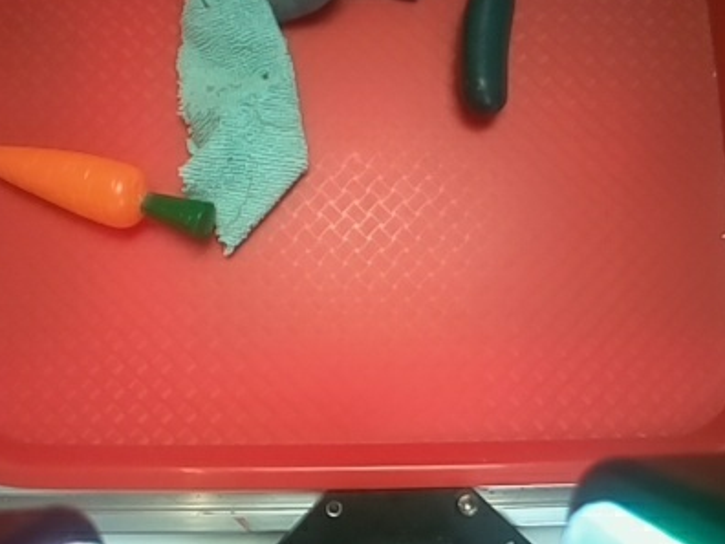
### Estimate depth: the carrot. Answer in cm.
Around 26.6 centimeters.

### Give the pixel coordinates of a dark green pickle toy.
(486, 41)

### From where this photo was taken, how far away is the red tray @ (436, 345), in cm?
I'd say 28.4 centimeters.

